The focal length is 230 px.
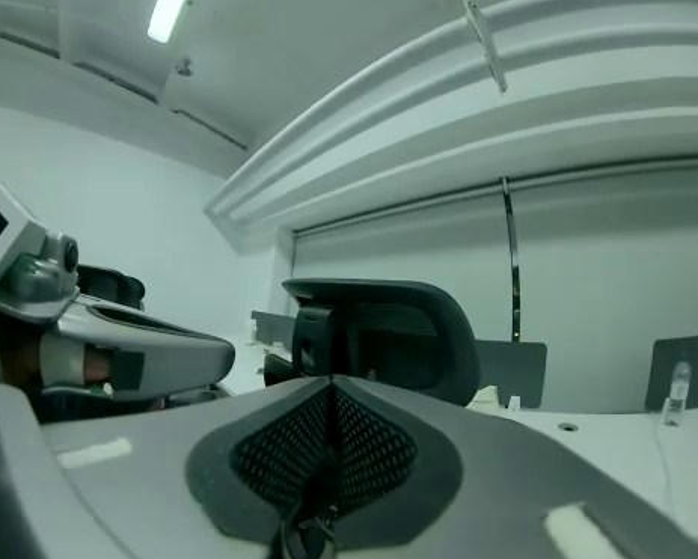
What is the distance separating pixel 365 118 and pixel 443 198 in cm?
61.1

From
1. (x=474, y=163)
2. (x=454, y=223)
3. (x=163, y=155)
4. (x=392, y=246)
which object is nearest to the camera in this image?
(x=474, y=163)

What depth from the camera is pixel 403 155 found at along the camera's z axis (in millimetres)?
1184

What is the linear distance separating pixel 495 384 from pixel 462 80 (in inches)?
46.22

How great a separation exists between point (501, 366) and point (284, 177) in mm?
1784

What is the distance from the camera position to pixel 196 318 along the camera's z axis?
6.755ft

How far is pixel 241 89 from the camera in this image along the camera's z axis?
6.069 ft

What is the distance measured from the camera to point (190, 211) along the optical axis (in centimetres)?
205.3

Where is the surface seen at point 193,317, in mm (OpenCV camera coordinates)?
(-1581, 404, 2036)

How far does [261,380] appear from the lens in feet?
3.082

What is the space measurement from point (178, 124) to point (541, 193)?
3.387 metres

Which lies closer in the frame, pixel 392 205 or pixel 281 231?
pixel 392 205

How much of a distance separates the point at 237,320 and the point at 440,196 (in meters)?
2.165

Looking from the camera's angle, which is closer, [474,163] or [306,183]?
[474,163]

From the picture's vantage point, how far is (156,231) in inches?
69.93

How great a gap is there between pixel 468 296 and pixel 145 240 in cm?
265.9

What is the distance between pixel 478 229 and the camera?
1097 millimetres

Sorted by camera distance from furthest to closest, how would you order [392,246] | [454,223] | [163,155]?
1. [163,155]
2. [392,246]
3. [454,223]

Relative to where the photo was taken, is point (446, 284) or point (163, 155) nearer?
point (446, 284)

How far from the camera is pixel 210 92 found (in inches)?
72.24

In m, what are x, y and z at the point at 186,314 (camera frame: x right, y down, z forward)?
(-1.634, 0.369, 1.981)

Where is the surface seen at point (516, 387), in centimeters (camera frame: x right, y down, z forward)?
(59.6, 38.9, 68.3)

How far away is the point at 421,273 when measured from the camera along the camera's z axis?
4.212 ft
